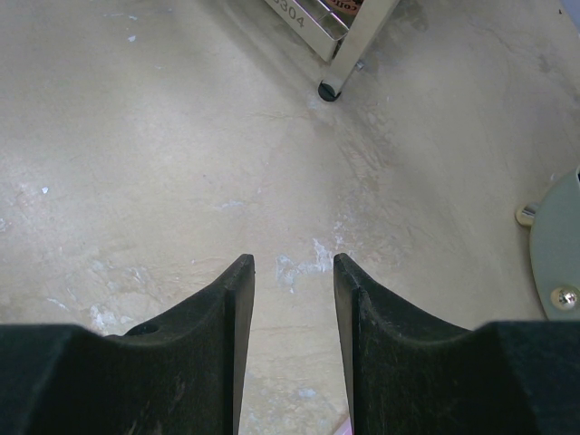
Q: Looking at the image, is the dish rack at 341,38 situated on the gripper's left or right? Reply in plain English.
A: To grasp the dish rack at 341,38, the jaws have to slide right.
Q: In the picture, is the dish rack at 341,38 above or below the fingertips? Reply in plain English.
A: In the picture, the dish rack at 341,38 is above the fingertips.
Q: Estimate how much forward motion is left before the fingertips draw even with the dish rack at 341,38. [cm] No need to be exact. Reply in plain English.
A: Ignoring sideways offset, the dish rack at 341,38 is ahead of the fingertips along the tool axis by 22 cm.
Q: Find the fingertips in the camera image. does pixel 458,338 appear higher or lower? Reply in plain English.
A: Pixel 458,338 is lower in the camera image.
